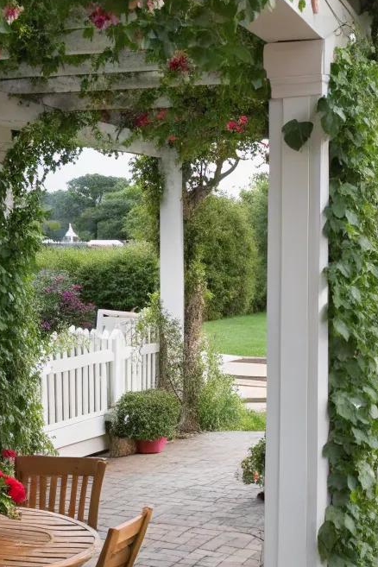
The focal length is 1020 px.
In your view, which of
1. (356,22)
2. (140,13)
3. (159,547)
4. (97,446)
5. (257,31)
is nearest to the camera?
(140,13)

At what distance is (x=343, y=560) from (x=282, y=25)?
6.10 ft

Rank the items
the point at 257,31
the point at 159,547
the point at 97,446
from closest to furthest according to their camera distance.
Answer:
the point at 257,31
the point at 159,547
the point at 97,446

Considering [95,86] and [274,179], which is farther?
[95,86]

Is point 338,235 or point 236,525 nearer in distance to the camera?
point 338,235

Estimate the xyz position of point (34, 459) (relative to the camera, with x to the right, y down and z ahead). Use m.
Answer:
(-0.79, 0.90, 5.20)

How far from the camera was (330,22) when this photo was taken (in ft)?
12.0

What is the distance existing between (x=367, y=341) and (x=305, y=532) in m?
0.73

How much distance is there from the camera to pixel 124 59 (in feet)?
20.0

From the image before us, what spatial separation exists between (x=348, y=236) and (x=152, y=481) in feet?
16.9

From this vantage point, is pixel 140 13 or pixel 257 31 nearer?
pixel 140 13

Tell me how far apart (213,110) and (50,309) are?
6.09 metres

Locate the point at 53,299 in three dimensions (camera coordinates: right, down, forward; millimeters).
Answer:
(-1708, 206, 12752)

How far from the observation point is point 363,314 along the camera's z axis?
377cm

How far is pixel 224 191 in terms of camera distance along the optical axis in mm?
15128

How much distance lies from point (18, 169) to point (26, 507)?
9.56 feet

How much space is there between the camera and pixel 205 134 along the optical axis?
24.9ft

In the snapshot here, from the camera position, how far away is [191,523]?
7.22m

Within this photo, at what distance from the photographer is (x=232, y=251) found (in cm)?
1855

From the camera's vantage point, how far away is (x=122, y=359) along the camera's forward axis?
385 inches

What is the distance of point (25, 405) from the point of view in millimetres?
7495

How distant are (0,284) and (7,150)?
96 cm

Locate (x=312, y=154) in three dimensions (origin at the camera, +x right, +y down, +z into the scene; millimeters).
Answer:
(427, -450, 3579)
